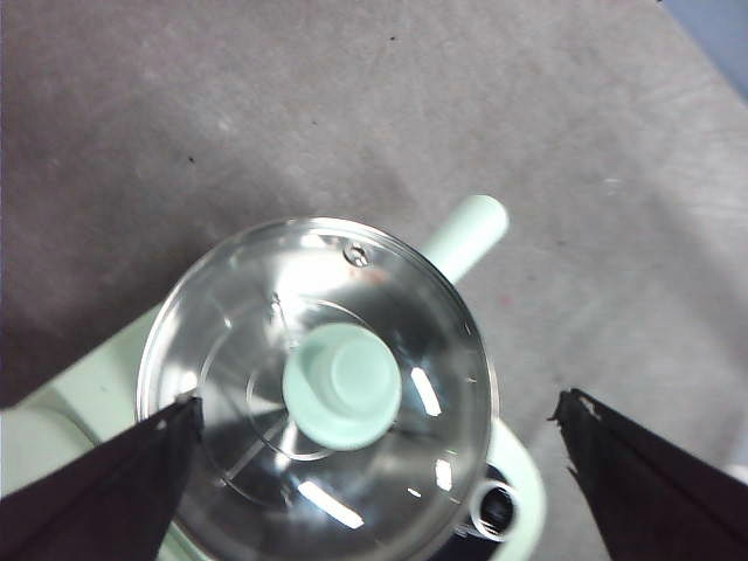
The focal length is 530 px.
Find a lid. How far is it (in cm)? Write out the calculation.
Location: (289, 493)
Edge pixels: (138, 389), (490, 389)
Size in pixels = 490 - 138 = 352 px
Physical size ≈ 15.5 cm
Distance = focal length * physical size / size in pixels = 530 * 15.5 / 352 = 23.3 cm
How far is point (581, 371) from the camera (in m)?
0.456
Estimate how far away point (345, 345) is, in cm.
19.5
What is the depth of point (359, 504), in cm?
24.2
